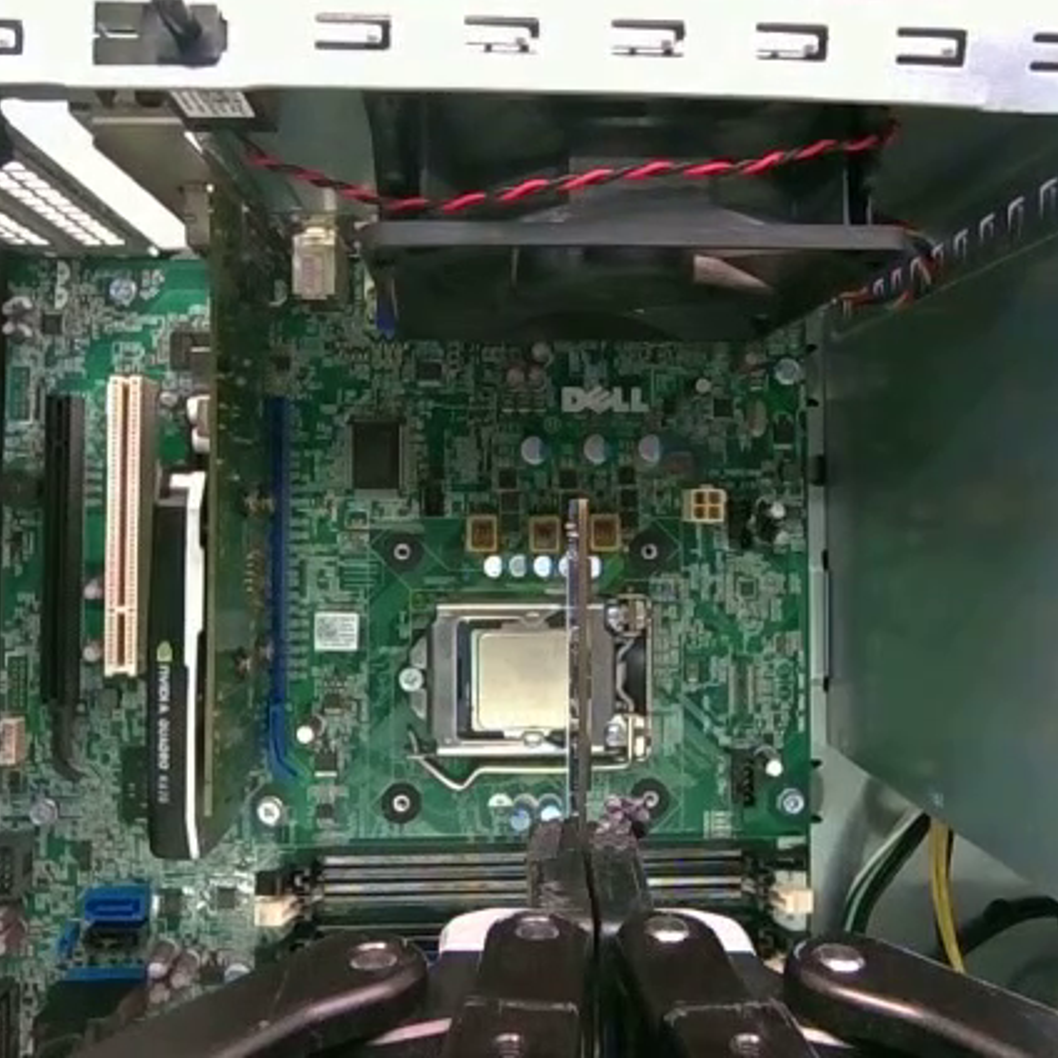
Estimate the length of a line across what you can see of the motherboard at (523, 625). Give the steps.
Physical span ~ 24.3 cm
Opposite edges: (2, 632), (808, 622)
Apparent span = sqrt((808 - 2)**2 + (632 - 622)**2) = 806 px
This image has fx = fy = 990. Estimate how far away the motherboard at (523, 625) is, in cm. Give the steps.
Depth = focal length * physical span / apparent span = 990 * 24.3 / 806 = 29.8 cm
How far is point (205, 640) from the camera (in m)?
0.228
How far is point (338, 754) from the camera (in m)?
0.296
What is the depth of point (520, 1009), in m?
0.090
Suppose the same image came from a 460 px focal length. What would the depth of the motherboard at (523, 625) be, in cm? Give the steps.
Depth = focal length * physical span / apparent span = 460 * 24.3 / 806 = 13.9 cm
